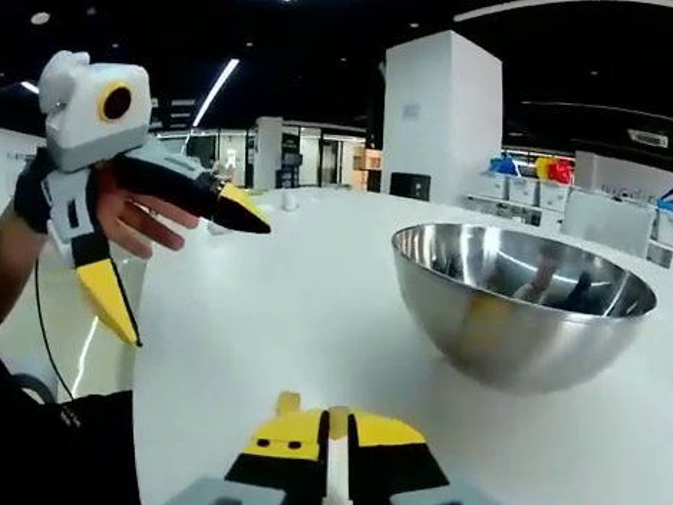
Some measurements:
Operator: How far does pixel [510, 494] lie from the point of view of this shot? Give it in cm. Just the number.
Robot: 9.5
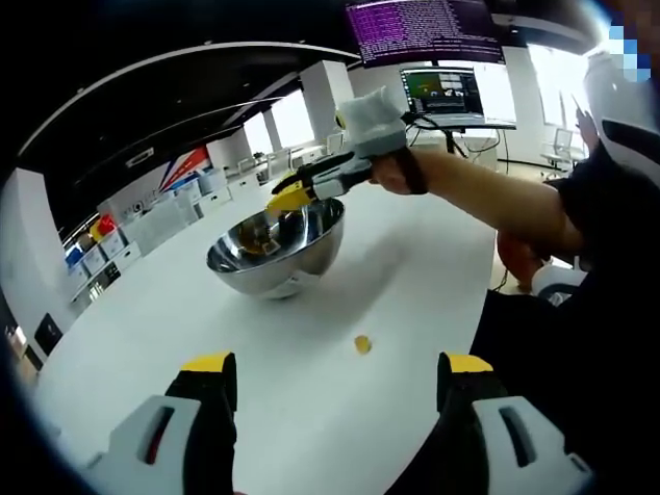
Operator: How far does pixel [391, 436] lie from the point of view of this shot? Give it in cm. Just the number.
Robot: 11.5
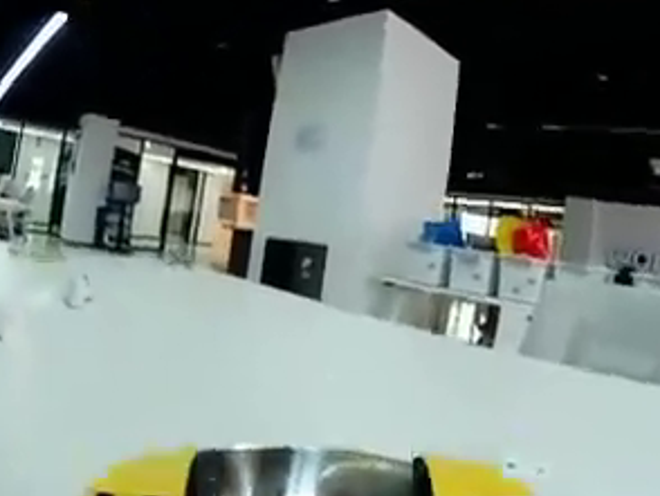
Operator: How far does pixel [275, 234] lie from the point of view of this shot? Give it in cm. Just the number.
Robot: 343.7
